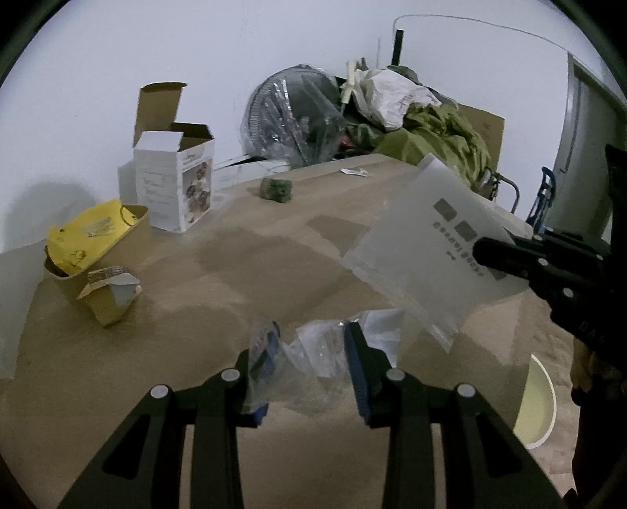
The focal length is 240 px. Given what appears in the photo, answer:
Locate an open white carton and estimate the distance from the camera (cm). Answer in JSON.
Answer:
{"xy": [176, 192], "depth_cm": 27.3}

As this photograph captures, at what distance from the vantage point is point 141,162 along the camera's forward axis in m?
0.25

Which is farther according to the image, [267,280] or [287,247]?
[287,247]

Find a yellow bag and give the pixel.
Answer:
[86,235]

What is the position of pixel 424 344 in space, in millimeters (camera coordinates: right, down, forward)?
(112, 76, 207)

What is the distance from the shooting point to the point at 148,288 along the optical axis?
0.23m

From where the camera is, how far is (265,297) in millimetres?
243

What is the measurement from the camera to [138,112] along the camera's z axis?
0.21 m

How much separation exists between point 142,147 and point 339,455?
0.40 metres

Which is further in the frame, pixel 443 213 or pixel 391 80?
pixel 391 80

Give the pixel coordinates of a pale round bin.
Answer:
(537, 403)

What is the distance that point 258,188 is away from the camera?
0.47 m

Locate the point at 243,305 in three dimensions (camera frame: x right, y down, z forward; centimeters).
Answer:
(-6.5, 3.9, 23.1)

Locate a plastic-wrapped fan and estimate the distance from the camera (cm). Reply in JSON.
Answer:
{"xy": [290, 118], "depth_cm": 66.3}

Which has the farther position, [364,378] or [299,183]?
[299,183]

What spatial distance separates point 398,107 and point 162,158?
3.086ft

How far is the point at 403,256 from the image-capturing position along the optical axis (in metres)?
0.16

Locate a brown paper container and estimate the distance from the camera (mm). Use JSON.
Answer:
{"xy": [108, 255], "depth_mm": 193}

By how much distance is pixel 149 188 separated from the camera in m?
0.27

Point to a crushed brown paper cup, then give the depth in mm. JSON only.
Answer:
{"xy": [110, 294], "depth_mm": 168}

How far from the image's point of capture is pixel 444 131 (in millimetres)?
744

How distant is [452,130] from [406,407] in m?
1.07

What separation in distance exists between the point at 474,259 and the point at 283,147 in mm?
740
